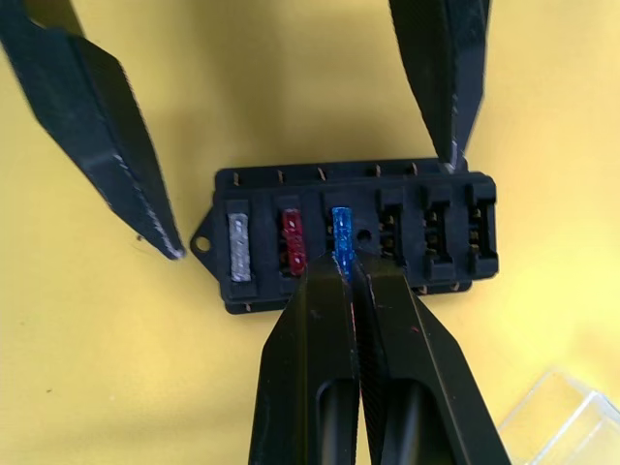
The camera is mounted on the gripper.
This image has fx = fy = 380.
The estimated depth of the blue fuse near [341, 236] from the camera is 10.9 centimeters.
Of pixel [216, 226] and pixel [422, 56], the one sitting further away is pixel [216, 226].
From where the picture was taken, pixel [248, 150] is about 13.5 centimeters away.
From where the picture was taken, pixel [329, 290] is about 7.3 centimeters away.
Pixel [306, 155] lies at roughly 13.8 centimeters from the camera.
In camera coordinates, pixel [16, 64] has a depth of 6.9 centimeters.
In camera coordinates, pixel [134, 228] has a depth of 8.5 centimeters.
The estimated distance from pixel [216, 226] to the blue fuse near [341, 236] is 3.7 centimeters.
